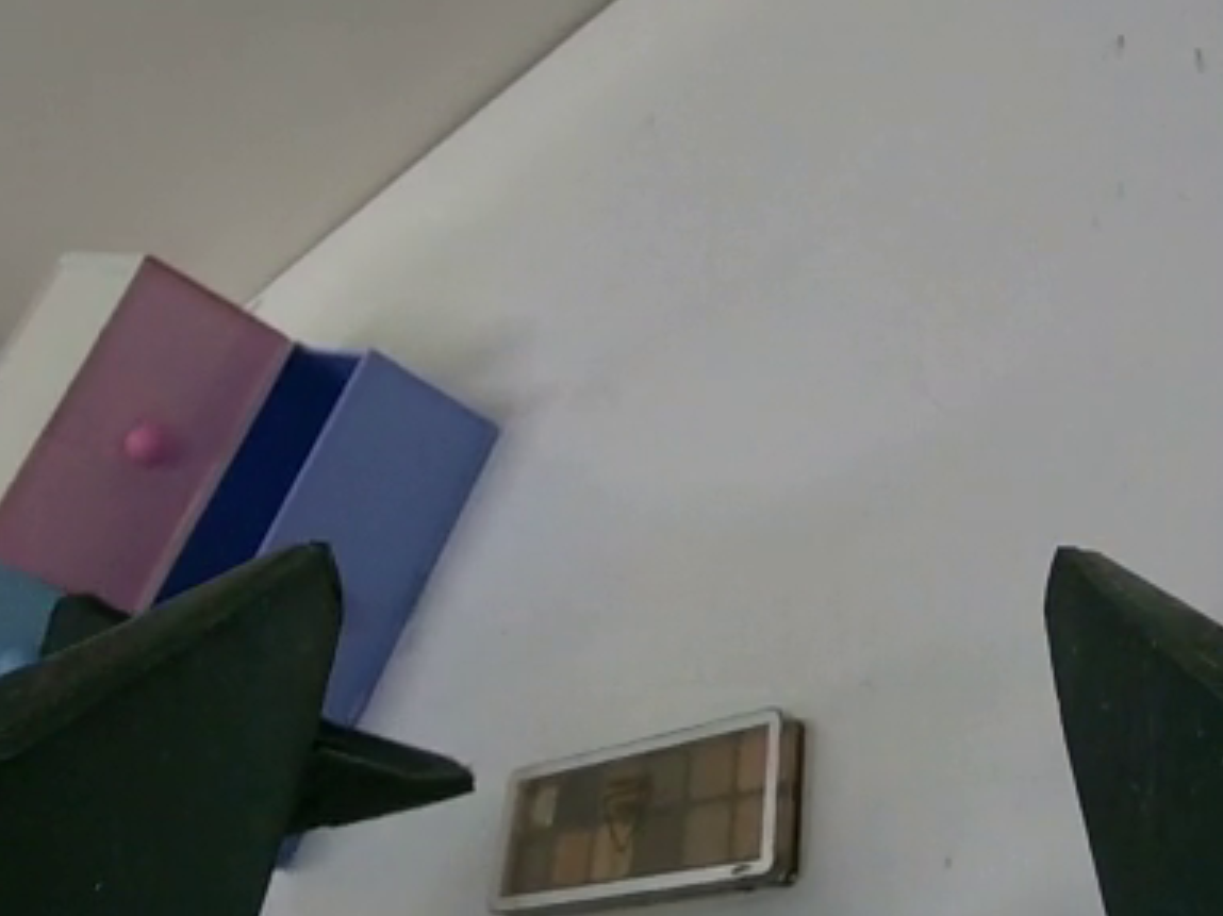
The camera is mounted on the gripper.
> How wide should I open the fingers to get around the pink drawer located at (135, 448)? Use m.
0.076 meters
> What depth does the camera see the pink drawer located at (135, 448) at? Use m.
0.579 meters
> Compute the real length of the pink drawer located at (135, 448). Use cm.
14.8 centimeters
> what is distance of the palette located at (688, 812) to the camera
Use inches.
15.6 inches
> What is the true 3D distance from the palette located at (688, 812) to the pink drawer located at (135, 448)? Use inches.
13.4 inches
